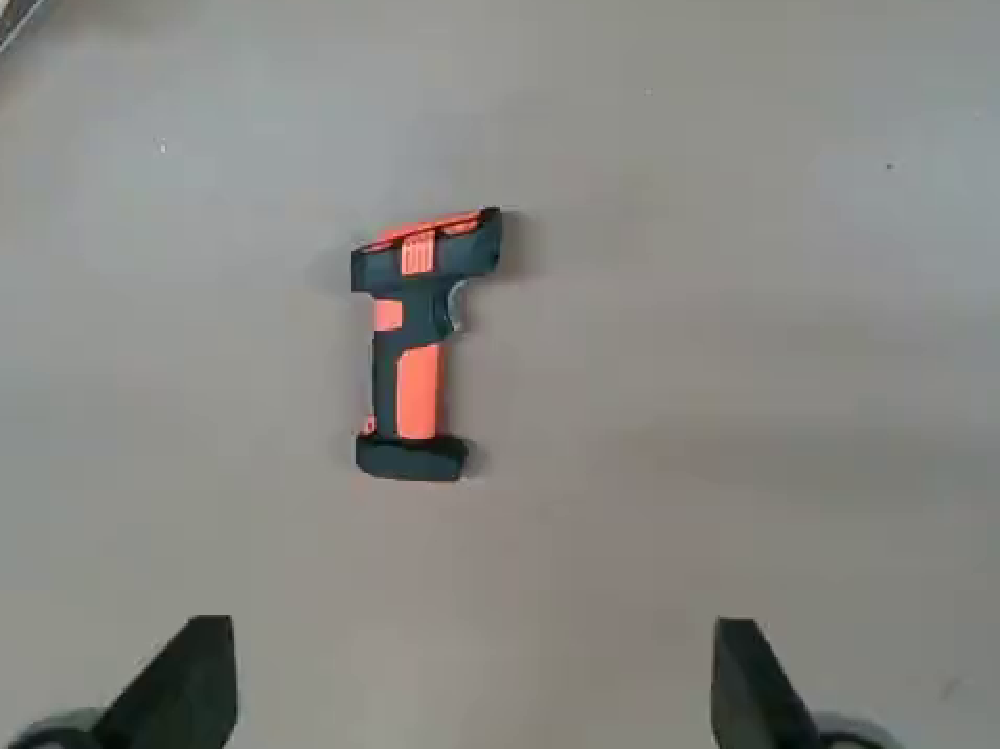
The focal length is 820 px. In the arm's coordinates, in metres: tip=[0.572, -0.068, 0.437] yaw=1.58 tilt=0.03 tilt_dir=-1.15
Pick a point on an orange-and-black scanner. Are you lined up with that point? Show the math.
Orange-and-black scanner: pixel (415, 266)
Spot straight below the gripper: (536, 355)
Gap right in the image: about -0.076 m
Gap up in the image: about 0.064 m
Image right, in the arm's axes = (cos(yaw), sin(yaw)) = (cos(1.58), sin(1.58)) = (-0.009, 1.000)
Image up, in the arm's axes = (-sin(yaw), cos(yaw)) = (-1.000, -0.009)
Move = gap right * image right + gap up * image up = -0.076 * (-0.009, 1.000) + 0.064 * (-1.000, -0.009) = (-0.063, -0.077) m
New position = tip + move = (0.572, -0.068) + (-0.063, -0.077) = (0.509, -0.145) m
Distance to move = sqrt((-0.063)^2 + (-0.077)^2) = 0.099 m
Lined up (within 0.02 m)? 0.099 >= 0.02, so no
